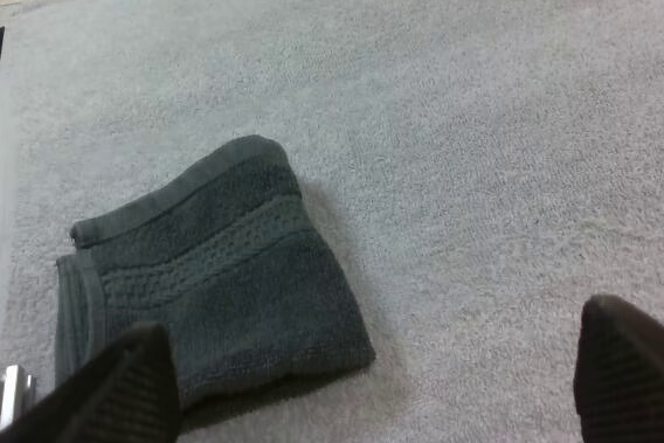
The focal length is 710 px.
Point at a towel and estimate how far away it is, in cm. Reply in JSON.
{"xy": [218, 257], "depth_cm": 37.5}
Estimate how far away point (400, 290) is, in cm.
35.7
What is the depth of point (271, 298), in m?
0.348
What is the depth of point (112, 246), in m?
0.396
